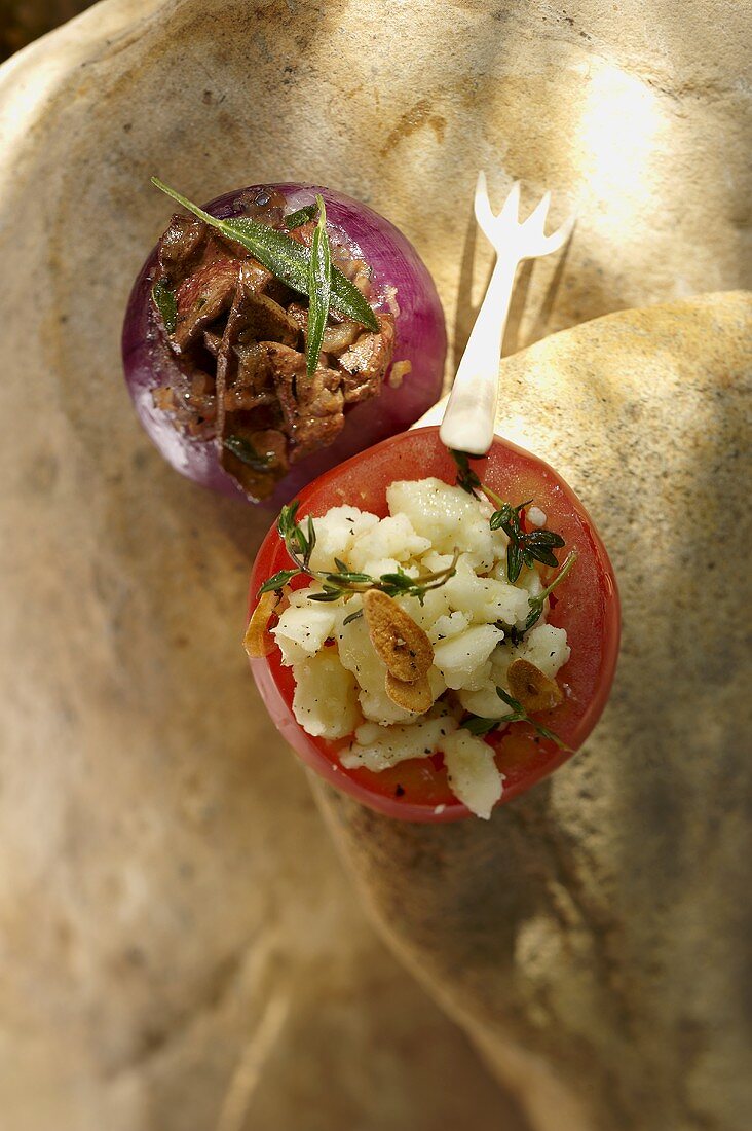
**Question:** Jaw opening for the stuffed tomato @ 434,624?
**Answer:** 7 cm

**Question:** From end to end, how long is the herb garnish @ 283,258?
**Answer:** 5 cm

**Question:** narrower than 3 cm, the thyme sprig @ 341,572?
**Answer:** yep

